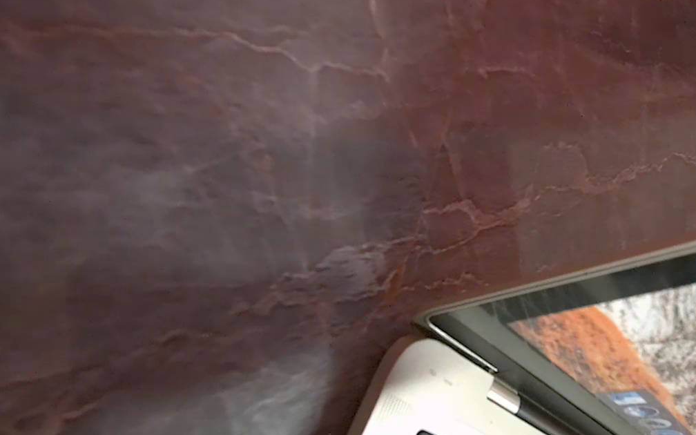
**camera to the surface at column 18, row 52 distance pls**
8.1 cm

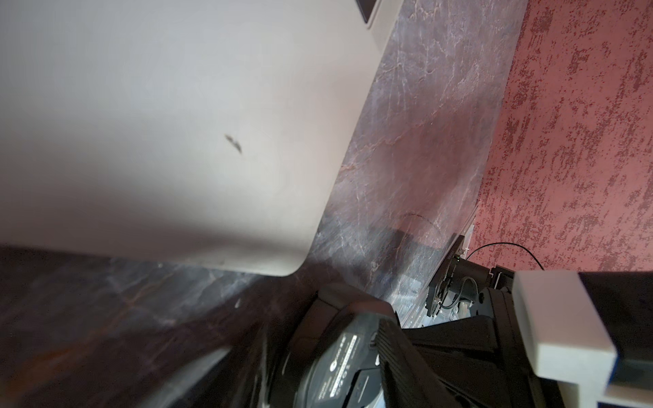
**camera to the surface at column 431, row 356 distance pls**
15.2 cm

